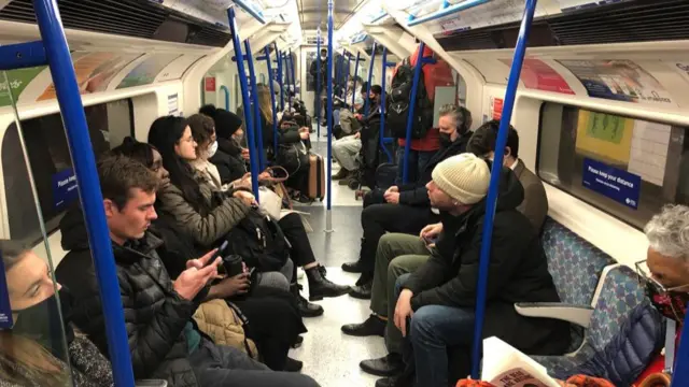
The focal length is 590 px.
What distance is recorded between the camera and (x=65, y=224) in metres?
2.02

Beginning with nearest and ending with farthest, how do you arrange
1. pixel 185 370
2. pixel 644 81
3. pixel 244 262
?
1. pixel 185 370
2. pixel 644 81
3. pixel 244 262

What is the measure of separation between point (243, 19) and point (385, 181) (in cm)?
271

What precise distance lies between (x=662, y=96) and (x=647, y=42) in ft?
1.40

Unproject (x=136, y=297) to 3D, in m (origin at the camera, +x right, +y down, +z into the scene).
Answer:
(-0.75, 0.37, 2.13)

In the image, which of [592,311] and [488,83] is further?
[488,83]

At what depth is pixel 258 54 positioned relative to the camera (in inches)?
373

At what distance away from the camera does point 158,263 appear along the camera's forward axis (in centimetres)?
233

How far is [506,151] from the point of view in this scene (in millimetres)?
3486

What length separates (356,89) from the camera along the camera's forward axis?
1301 centimetres

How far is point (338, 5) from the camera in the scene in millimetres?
8695

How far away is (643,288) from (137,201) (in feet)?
6.49

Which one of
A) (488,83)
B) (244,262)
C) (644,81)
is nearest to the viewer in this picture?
(644,81)

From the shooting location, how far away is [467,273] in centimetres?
274

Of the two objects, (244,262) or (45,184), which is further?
(244,262)

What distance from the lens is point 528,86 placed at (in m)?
3.93

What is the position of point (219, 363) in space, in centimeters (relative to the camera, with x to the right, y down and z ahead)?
(-51, 70, 242)

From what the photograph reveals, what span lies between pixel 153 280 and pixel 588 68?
230cm

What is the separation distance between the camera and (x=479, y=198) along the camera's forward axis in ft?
9.31

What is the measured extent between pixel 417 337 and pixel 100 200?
198 centimetres

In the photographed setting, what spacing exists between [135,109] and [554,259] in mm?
3003

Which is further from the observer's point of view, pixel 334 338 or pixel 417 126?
pixel 417 126

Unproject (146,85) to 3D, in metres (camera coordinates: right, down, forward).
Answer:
(-1.37, -0.75, 4.08)
